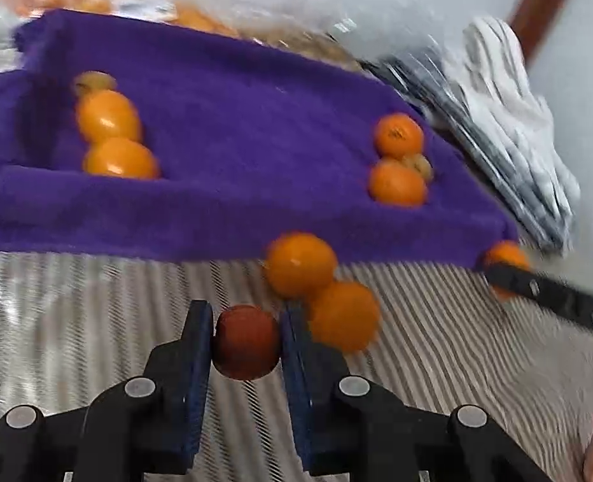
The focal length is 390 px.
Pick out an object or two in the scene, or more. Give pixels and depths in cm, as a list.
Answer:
- small dark red-brown fruit (246, 342): 11.1 cm
- purple towel (238, 134): 25.5 cm

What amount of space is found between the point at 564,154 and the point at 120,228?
716 mm

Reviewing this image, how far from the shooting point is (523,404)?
202mm

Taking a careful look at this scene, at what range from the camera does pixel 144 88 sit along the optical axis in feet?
0.812

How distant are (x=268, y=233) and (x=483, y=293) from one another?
0.579 feet

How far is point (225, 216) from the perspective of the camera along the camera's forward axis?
0.538ft

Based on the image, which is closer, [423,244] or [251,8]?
[423,244]

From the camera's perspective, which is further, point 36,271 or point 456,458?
point 36,271

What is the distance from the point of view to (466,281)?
26.3 cm

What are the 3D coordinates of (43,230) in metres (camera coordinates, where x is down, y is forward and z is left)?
(-0.003, 0.133, 0.100)

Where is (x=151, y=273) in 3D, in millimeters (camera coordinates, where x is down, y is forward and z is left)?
(15, 161, 62)

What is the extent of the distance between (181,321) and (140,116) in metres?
0.143

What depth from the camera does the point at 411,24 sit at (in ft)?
1.335

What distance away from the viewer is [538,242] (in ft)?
1.220

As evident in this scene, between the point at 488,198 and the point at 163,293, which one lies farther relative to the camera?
the point at 488,198

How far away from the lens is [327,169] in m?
0.273

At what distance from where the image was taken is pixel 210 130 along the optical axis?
0.805ft

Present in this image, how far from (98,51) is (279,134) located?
0.152m
